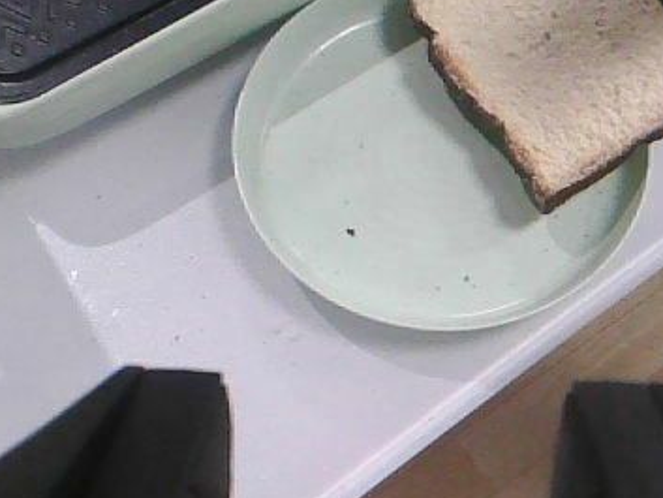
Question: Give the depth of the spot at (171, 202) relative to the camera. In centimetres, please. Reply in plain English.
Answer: About 42.5 centimetres.

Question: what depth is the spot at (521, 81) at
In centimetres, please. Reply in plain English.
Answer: Depth: 40.7 centimetres.

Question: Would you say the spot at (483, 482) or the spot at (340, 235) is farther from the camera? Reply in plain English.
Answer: That would be the spot at (483, 482).

